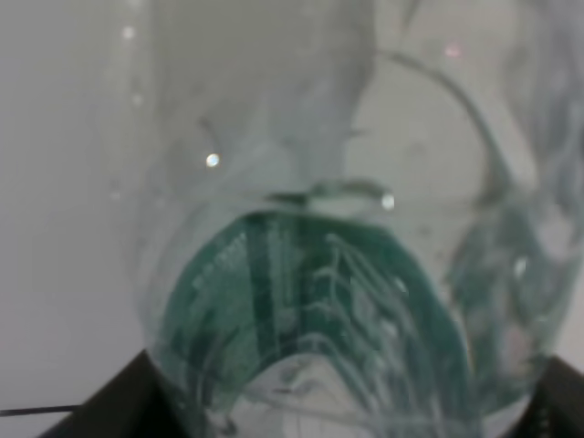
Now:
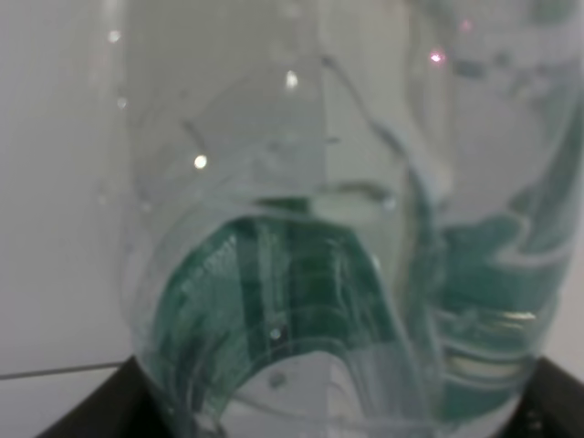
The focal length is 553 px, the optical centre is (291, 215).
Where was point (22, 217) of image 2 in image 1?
out of view
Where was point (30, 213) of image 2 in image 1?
out of view
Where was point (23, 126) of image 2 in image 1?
out of view
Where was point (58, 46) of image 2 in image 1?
out of view
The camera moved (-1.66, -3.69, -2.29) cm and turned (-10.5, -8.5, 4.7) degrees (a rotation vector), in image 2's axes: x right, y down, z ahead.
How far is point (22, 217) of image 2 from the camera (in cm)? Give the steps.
In image 1: out of view, so can't triangulate
Depth by eye ≈ 23.8 cm
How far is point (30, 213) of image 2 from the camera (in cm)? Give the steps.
In image 1: out of view, so can't triangulate
Depth by eye ≈ 23.9 cm
